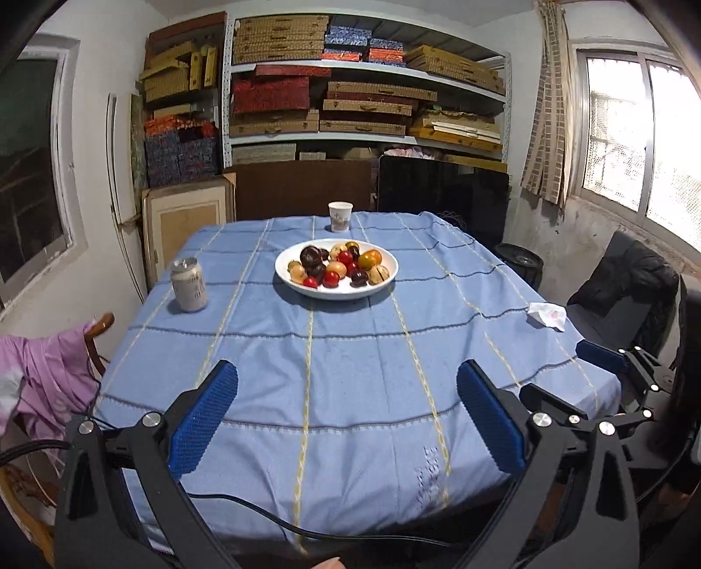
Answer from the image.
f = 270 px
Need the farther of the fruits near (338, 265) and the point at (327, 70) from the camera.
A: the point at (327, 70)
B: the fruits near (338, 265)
A
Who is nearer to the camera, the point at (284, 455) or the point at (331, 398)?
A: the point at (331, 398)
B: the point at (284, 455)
B
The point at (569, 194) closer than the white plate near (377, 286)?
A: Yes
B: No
B
